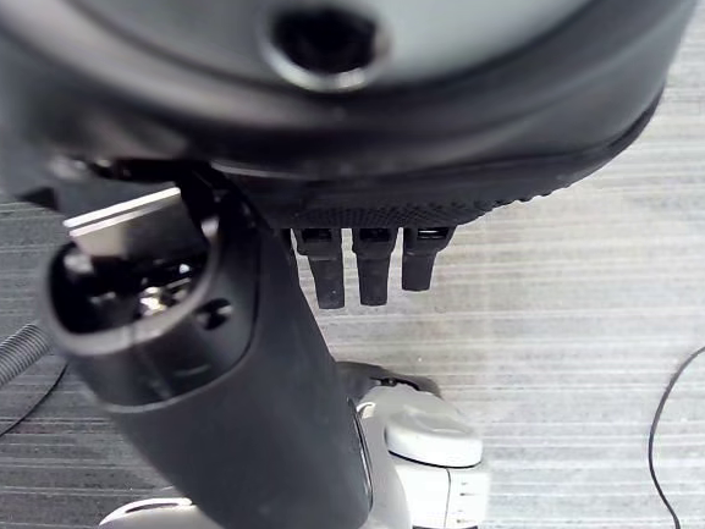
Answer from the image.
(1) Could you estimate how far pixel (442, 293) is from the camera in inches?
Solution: 24.2
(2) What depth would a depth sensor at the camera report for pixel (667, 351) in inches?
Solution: 21.6
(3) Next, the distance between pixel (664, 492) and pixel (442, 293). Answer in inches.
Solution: 17.8
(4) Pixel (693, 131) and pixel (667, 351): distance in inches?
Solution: 13.5
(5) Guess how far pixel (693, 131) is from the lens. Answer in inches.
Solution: 21.8
